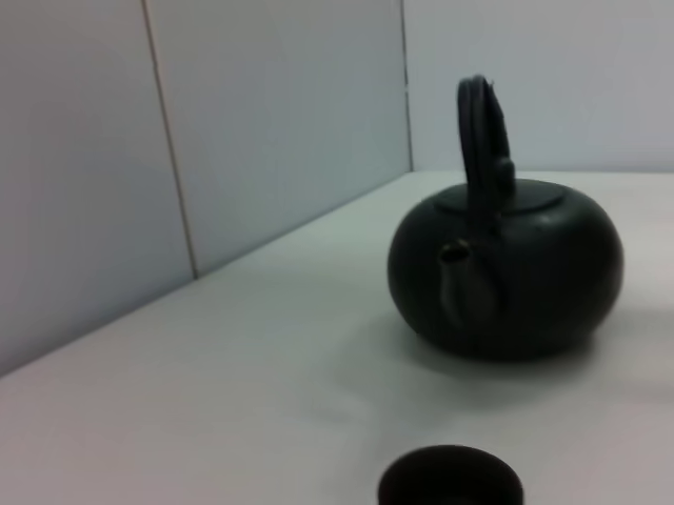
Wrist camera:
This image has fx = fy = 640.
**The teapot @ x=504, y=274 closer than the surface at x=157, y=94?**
Yes

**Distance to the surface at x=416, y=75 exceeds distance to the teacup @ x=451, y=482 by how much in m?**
0.55 m.

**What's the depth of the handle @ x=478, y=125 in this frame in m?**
The camera is 0.33 m from the handle @ x=478, y=125.

